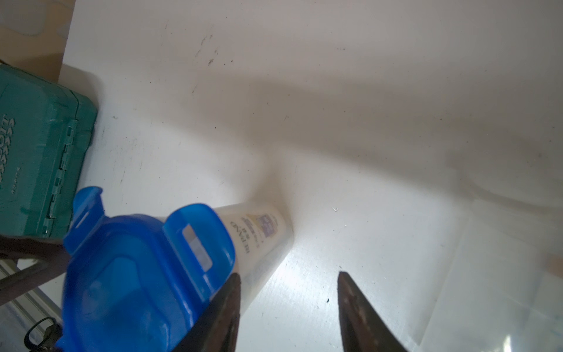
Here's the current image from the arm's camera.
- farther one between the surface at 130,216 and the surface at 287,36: surface at 287,36
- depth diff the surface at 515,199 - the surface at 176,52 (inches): -4.3
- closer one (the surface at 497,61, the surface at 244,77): surface at 497,61
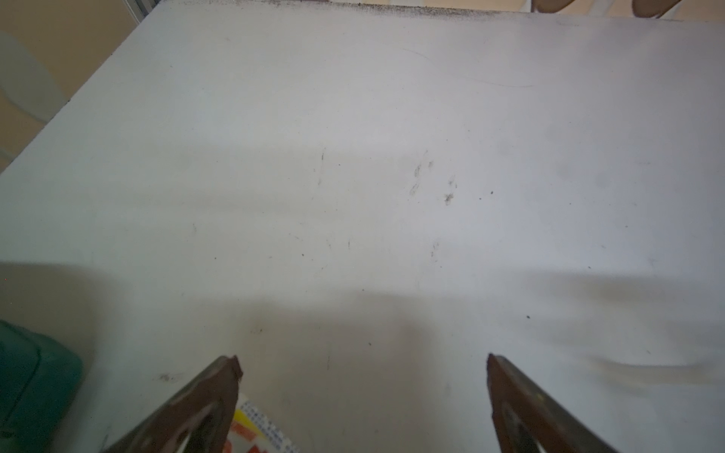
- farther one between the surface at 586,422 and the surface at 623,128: surface at 623,128
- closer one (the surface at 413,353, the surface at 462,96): surface at 413,353
